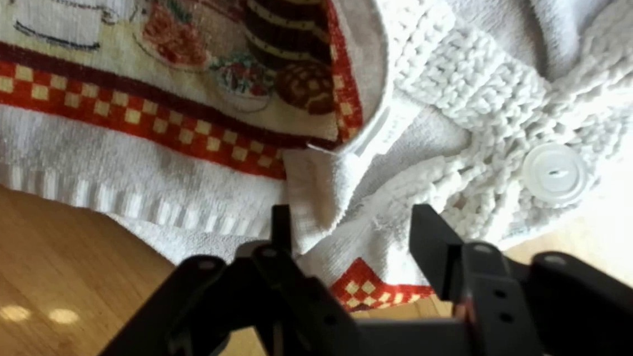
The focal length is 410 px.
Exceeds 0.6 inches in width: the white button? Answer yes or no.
yes
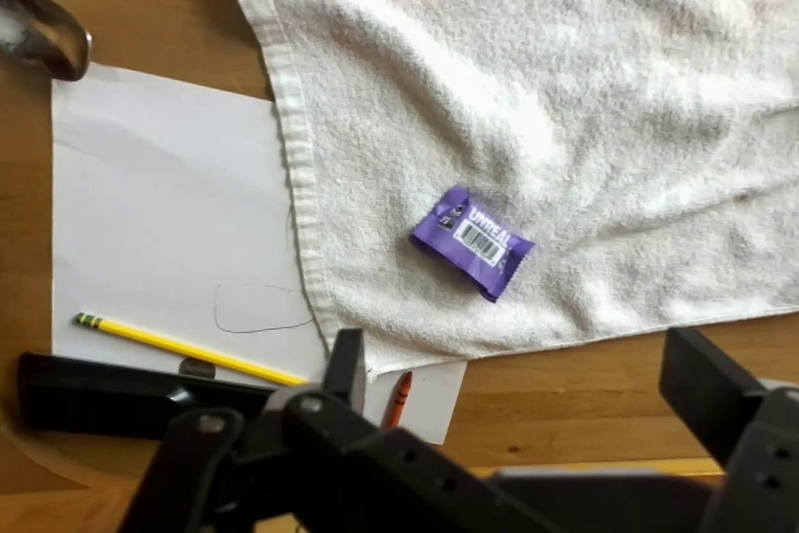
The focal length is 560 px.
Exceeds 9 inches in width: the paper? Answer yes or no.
no
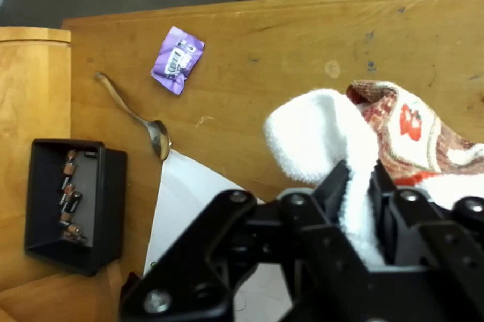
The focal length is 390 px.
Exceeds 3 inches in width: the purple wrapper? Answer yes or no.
no
